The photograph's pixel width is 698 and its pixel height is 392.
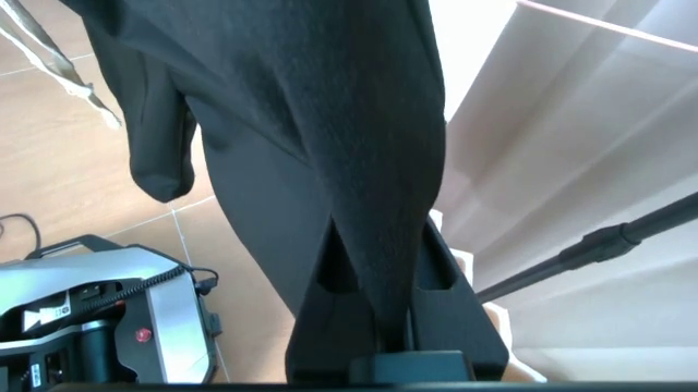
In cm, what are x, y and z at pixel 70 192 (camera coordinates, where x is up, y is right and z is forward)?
(1.4, -91.2, 115.1)

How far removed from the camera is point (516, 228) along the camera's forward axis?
0.943m

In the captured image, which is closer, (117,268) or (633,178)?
(633,178)

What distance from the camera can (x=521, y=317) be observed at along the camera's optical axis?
1028mm

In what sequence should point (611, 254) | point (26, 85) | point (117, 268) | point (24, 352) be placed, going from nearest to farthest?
point (611, 254)
point (24, 352)
point (117, 268)
point (26, 85)

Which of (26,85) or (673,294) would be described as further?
(26,85)

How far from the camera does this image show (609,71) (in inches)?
20.88

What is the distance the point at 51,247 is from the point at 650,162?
1296mm

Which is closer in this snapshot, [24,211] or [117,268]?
[117,268]

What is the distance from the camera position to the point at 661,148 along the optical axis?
20.97 inches

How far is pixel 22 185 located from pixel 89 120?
306 mm

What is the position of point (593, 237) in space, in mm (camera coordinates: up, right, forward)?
(-44, 263, 375)

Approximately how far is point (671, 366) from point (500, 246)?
43.7 centimetres

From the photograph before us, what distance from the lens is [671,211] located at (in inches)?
11.68

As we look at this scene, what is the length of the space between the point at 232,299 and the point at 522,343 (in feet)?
2.846

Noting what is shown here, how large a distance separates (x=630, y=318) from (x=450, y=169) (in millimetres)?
540

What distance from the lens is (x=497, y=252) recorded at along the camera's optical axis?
1.017 m

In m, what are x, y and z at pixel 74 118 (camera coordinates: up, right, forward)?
(0.286, -0.997, 1.277)

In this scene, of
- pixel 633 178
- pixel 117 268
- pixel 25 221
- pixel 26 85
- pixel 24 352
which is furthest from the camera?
pixel 26 85

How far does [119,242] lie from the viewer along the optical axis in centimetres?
110.1

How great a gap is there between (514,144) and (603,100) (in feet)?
0.672

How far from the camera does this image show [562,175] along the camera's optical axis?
0.745 meters

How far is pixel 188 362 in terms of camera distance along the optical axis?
78.1 cm
